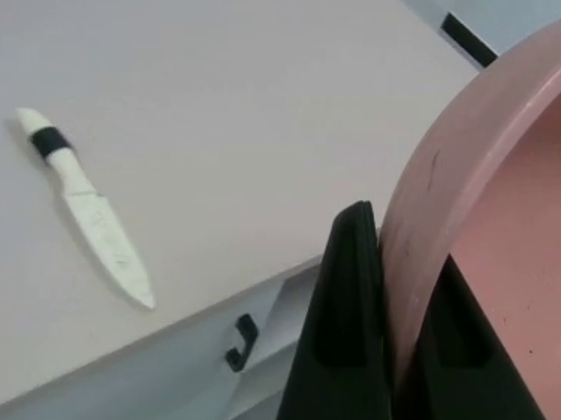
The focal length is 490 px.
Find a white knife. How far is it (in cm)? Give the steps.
Position in the image: (89, 208)
Endpoints: (71, 216), (105, 197)
Size in pixels = √((105 - 71)² + (216 - 197)²) = 39 px
Actual size ≈ 2.8 cm
Distance = focal length × actual size / size in pixels = 490 × 2.8 / 39 = 35.2 cm
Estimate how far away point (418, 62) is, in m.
0.690
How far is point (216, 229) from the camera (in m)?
0.407
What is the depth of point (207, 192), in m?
0.427
